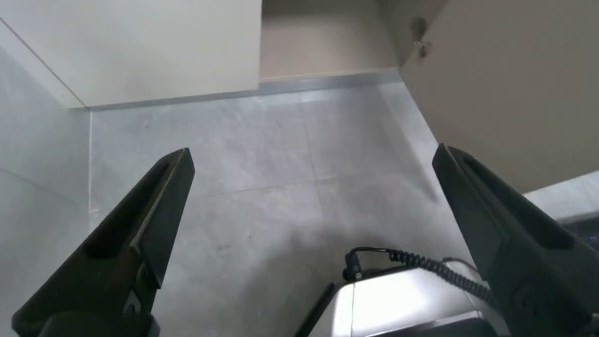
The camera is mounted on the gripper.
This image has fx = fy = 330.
<question>Now determine: point (573, 314) or point (313, 292), which is farther from the camera?</question>
<answer>point (313, 292)</answer>
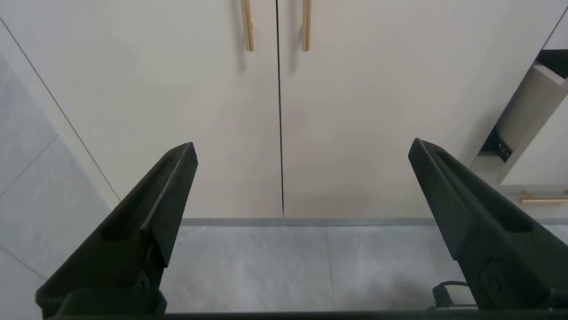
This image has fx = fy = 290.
<question>Now determine: point (482, 129) or point (369, 29), which is farther from the camera?</question>
<answer>point (482, 129)</answer>
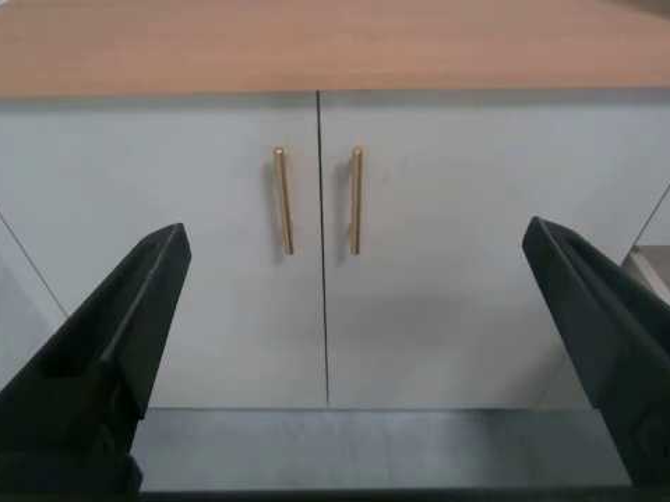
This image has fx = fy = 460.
<question>Now determine: point (31, 265) or point (3, 103), which is farther from the camera?</question>
<answer>point (31, 265)</answer>
